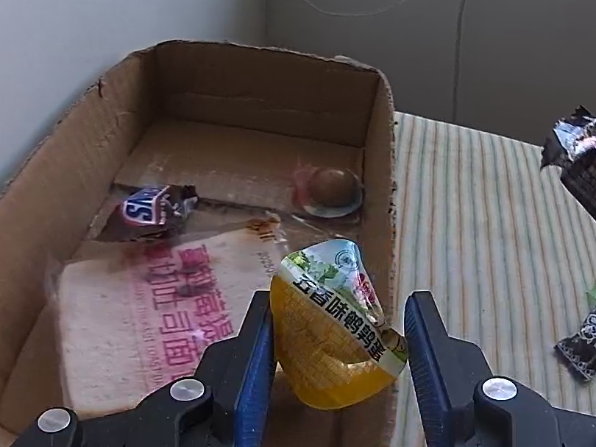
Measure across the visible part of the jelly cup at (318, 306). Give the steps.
Physical span ≈ 4.2 cm
Edges: (292, 251), (364, 401)
Span in pixels = √((364 − 292)² + (401 − 251)²) = 166 px
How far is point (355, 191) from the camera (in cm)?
26.5
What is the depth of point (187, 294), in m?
0.17
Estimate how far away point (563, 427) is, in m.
0.07
